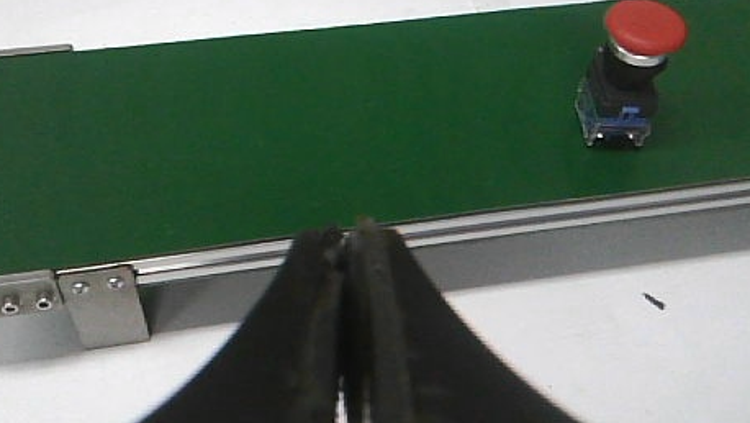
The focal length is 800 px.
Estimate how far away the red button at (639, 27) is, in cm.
39.0
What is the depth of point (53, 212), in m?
0.393
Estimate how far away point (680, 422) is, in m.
0.408
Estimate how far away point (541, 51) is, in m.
0.488
